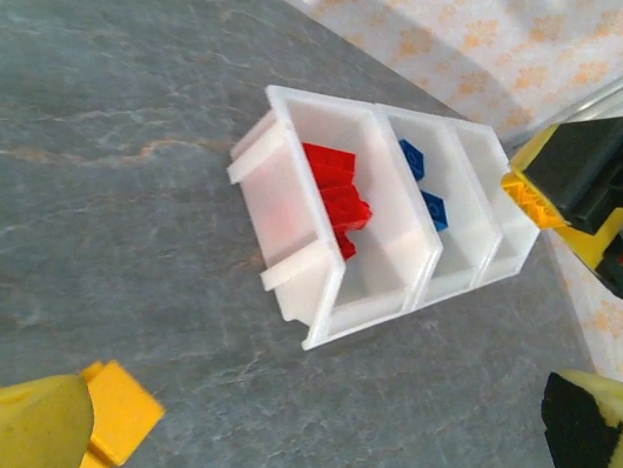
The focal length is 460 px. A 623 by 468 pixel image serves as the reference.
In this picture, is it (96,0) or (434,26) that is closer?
(96,0)

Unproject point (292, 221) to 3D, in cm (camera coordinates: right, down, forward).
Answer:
(-1.4, -0.9, 32.7)

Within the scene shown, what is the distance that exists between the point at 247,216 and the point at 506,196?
1.114 ft

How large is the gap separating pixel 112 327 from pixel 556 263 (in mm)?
697

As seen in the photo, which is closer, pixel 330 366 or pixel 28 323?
pixel 28 323

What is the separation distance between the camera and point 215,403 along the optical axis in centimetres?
29.0

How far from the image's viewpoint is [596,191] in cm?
23.9

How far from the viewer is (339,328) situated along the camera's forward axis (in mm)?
332

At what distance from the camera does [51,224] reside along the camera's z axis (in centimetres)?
26.8

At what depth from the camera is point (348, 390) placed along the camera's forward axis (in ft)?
1.188

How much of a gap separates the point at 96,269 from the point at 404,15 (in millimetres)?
523

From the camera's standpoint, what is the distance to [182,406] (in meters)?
0.276

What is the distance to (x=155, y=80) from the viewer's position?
1.189 ft

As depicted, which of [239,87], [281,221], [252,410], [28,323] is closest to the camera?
[28,323]

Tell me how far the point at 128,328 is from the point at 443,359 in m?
0.306

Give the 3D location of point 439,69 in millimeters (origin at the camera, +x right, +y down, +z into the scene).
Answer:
(195, -251, 701)

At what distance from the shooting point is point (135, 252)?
29.5 centimetres

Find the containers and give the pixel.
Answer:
(290,283)
